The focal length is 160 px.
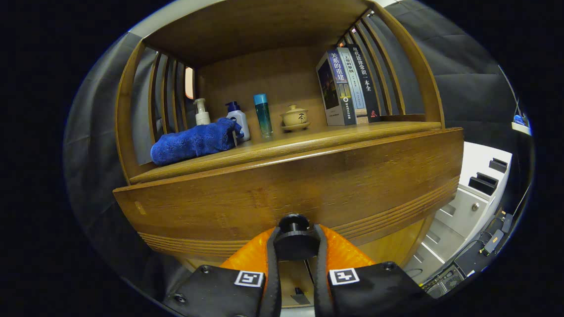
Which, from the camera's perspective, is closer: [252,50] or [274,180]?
[274,180]

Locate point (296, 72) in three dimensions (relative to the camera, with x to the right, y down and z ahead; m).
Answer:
(0.041, -0.336, 0.476)

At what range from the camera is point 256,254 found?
3.60 inches

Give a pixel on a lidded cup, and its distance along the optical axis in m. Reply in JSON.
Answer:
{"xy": [294, 115], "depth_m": 0.431}

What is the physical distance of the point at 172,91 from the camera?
1.079 feet

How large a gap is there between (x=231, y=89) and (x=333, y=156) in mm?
495

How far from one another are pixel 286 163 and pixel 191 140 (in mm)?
194

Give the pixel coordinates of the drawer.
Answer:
[293,188]

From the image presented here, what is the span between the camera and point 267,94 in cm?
49.6

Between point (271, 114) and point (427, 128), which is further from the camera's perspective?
point (271, 114)

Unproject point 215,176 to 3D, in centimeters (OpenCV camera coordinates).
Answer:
(-6.2, 1.8, 14.1)

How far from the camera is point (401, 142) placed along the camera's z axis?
13.8 centimetres

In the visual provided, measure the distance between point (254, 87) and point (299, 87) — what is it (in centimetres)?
14.9

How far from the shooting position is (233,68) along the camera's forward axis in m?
0.471

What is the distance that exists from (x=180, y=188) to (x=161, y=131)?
256mm

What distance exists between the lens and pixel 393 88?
0.257 m

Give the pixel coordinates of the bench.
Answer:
(293,143)

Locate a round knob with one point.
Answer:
(294, 223)

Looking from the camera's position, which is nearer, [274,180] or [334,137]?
[274,180]

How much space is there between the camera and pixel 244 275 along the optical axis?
62 mm

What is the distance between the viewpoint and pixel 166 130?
1.015 ft

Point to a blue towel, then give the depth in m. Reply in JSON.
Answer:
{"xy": [194, 141], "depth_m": 0.245}
